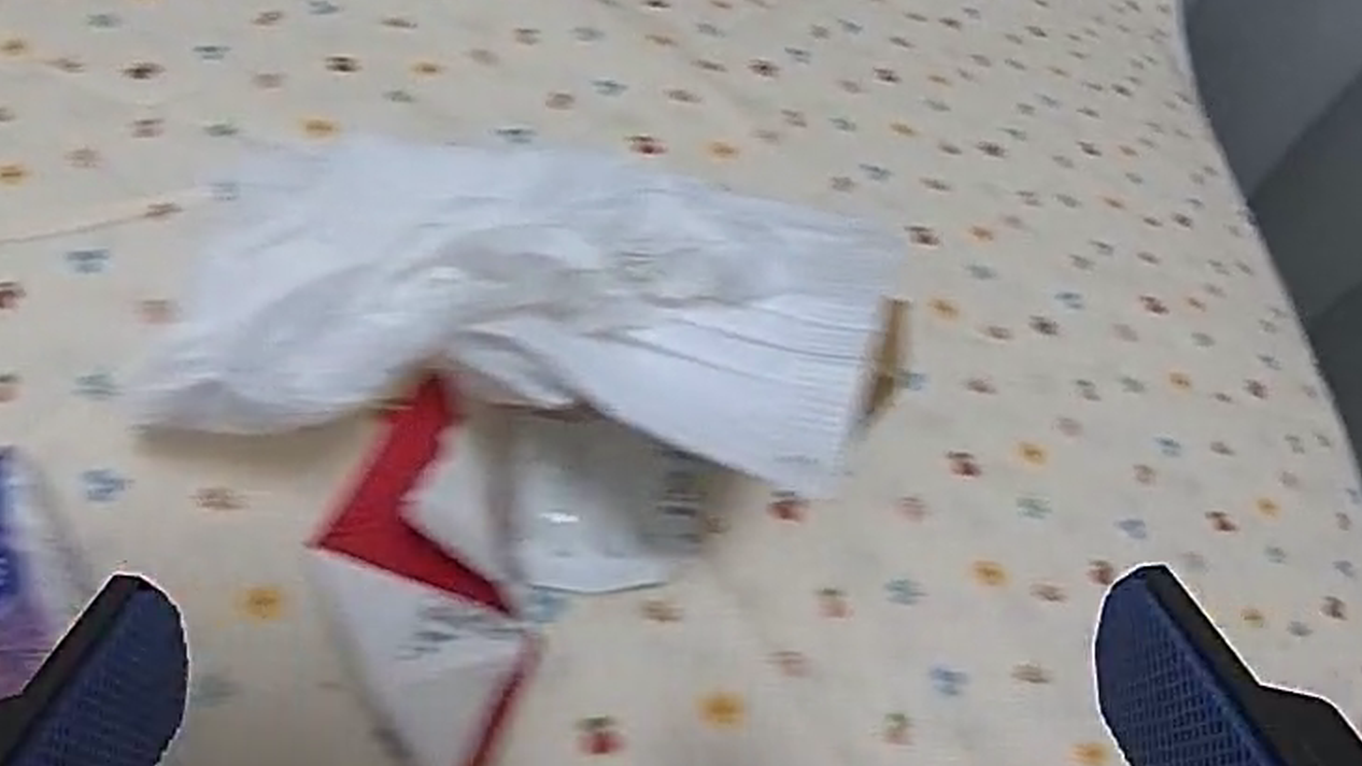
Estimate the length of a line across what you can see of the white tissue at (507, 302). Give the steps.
True size ≈ 14.3 cm
Edge pixels: (199, 271), (874, 341)
Size in pixels = √((874 - 199)² + (341 - 271)²) = 679 px
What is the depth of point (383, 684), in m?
0.186
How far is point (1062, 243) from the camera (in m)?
0.366
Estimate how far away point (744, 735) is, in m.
0.206
